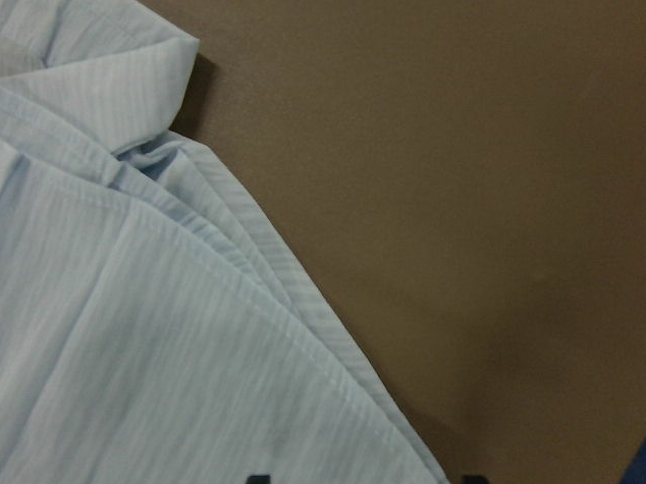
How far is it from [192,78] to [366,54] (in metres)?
0.07

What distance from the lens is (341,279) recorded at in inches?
6.75

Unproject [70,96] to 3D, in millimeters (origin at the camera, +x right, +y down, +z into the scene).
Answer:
(-101, -59, 189)

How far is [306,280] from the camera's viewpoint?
0.562ft

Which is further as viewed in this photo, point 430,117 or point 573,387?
point 430,117

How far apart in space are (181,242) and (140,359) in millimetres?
45

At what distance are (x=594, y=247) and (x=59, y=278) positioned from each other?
19.6cm

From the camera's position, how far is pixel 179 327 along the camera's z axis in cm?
17.2

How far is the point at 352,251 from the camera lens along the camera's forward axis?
6.79 inches

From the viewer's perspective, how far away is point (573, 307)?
0.16 m

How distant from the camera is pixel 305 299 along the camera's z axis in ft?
0.56

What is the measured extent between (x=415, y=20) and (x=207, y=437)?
0.17 meters

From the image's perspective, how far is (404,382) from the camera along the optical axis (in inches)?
6.42

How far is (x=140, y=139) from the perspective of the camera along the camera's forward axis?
0.17 m

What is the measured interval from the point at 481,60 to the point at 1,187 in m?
0.20

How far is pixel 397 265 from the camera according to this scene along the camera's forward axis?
16.9 cm

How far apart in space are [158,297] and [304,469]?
80 millimetres

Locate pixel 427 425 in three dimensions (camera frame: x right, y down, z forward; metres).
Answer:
(0.035, 0.062, 0.160)

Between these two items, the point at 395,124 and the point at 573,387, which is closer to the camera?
the point at 573,387

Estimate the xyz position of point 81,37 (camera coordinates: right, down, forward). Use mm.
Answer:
(-102, -86, 198)
